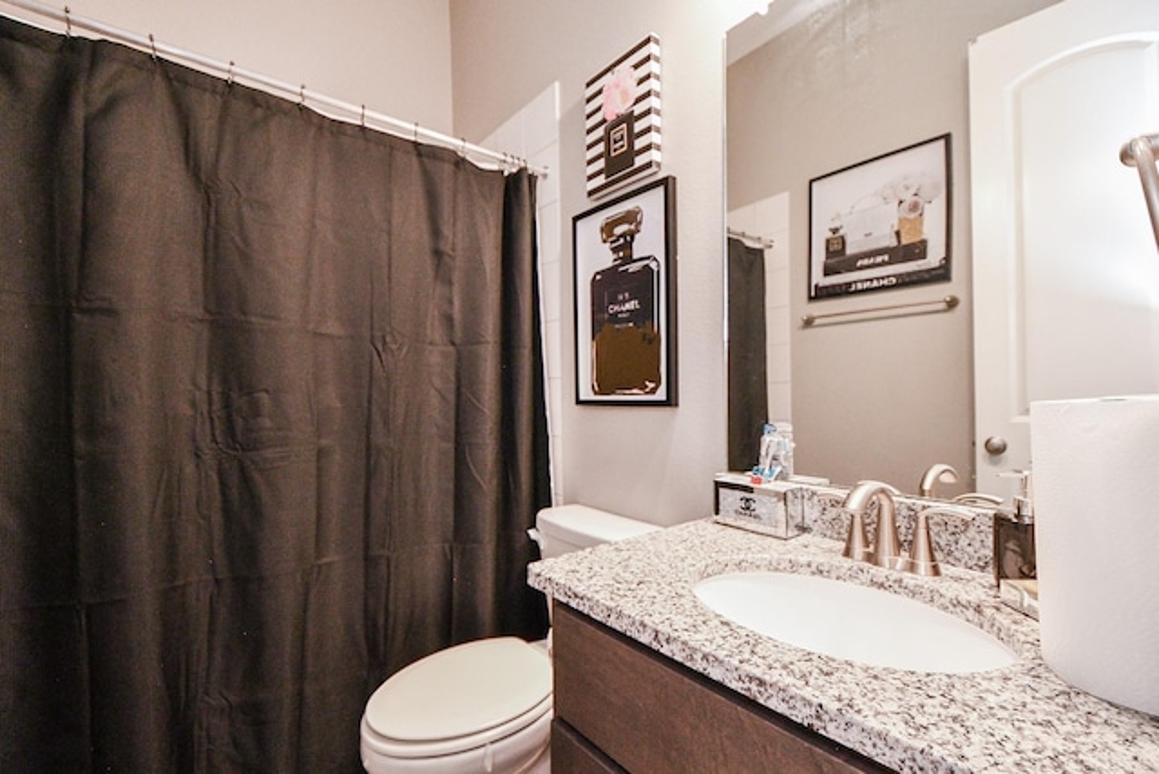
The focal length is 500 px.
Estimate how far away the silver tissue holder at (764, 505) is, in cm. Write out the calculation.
Opposite edges: (713, 497), (804, 514)
Actual span: about 17.2 cm
Span in pixels = sqrt((804 - 713)^2 + (514 - 497)^2) = 93 px
Depth = focal length * actual span / span in pixels = 500 * 17.2 / 93 = 92.5 cm
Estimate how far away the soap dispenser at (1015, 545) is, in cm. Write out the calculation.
Opposite edges: (1018, 472), (1026, 616)
Actual span: about 18.3 cm
Span in pixels = sqrt((1026 - 1018)^2 + (616 - 472)^2) = 144 px
Depth = focal length * actual span / span in pixels = 500 * 18.3 / 144 = 63.5 cm
